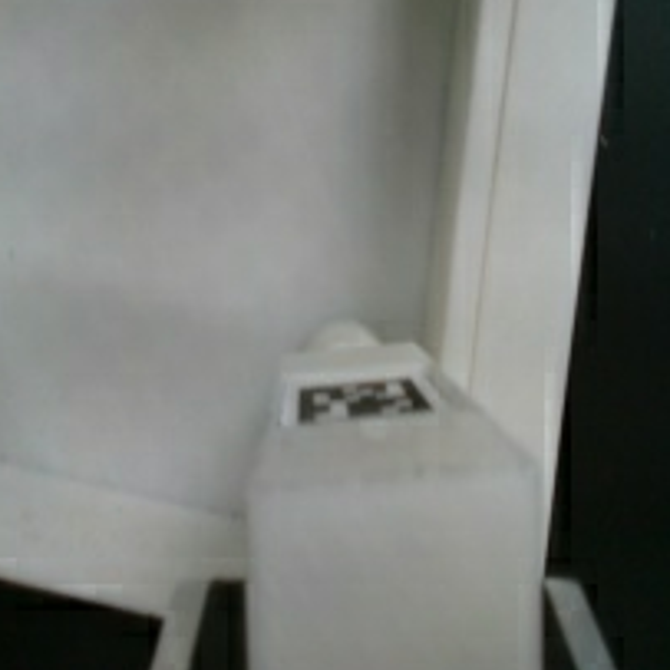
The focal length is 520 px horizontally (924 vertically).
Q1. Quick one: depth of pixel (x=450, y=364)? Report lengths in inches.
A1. 4.6 in

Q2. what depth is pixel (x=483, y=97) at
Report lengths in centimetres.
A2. 11.3 cm

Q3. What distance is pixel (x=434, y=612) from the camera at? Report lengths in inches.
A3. 2.3 in

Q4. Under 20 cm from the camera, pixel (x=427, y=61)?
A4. yep

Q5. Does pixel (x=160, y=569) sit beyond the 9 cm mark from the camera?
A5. yep

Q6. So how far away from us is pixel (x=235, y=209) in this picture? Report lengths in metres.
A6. 0.141 m

